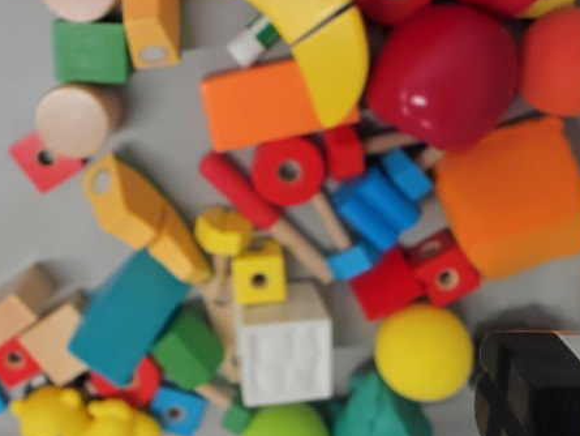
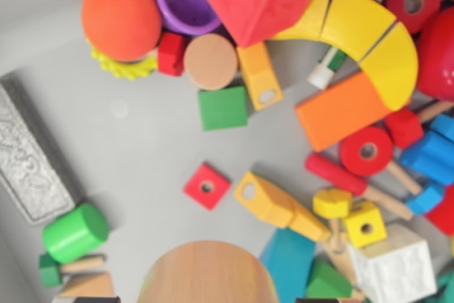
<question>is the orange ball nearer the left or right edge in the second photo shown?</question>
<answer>left</answer>
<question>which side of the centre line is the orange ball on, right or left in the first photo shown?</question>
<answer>right</answer>
